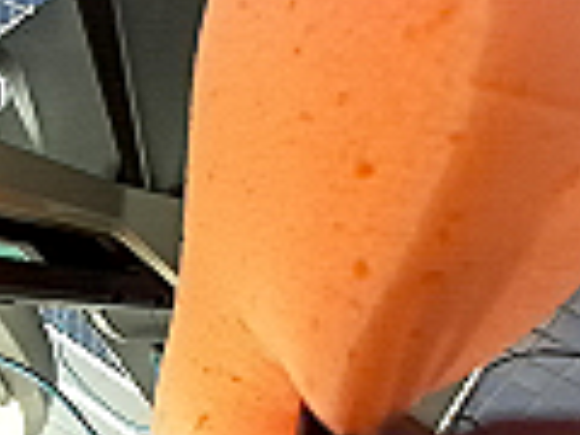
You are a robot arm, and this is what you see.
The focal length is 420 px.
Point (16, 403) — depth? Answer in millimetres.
533 mm.
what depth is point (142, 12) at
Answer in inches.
17.3 in.
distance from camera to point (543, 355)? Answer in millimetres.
690 mm.
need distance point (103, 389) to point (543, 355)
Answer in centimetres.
106.2 cm.
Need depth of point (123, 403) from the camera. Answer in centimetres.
112.5 cm.
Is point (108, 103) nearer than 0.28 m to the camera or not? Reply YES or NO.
NO.
